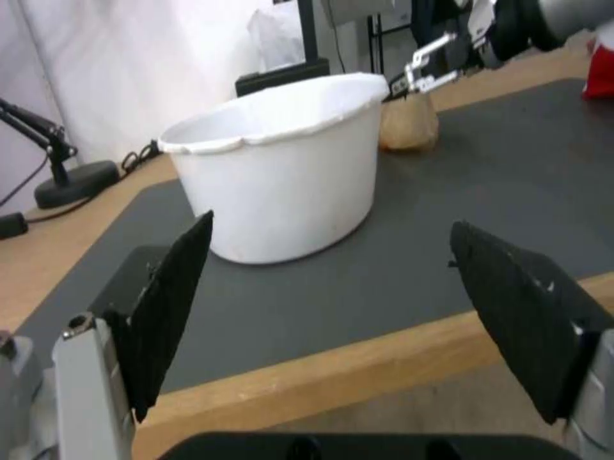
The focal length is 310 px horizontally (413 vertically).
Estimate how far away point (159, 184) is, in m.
0.540
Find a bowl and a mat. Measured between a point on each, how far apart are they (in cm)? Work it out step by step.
Bowl: pixel (281, 180), depth: about 23.2 cm
Mat: pixel (448, 206), depth: about 29.3 cm
Offset across the image: about 15.4 cm
Depth offset = 29.3 - 23.2 = 6.1 cm
Distance = sqrt(offset across the image^2 + depth offset^2) = sqrt(15.4^2 + 6.1^2) = 16.6 cm
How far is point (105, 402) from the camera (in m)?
0.061
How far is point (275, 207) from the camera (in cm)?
24.2
